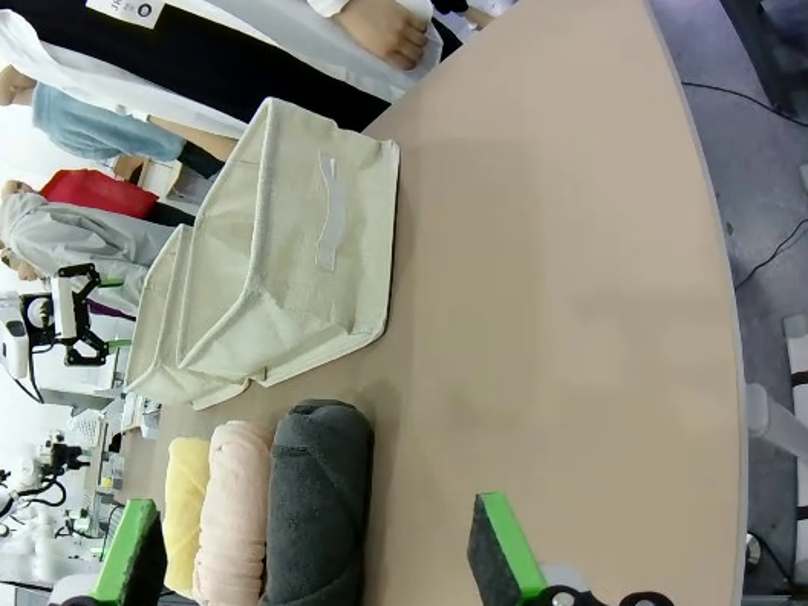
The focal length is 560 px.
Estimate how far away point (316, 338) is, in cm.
50.9
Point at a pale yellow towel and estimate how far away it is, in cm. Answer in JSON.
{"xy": [188, 473], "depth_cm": 73.9}
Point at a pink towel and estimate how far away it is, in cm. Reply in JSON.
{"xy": [228, 568], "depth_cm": 55.9}
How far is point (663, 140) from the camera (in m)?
0.265
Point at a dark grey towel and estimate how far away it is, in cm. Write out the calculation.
Location: (323, 439)
Endpoints: (268, 527), (364, 534)
Size in pixels = sqrt((364 - 268)^2 + (534 - 527)^2) = 96 px
Physical size: about 7.7 cm
Depth = focal length * physical size / size in pixels = 560 * 7.7 / 96 = 44.9 cm
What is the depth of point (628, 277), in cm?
27.8
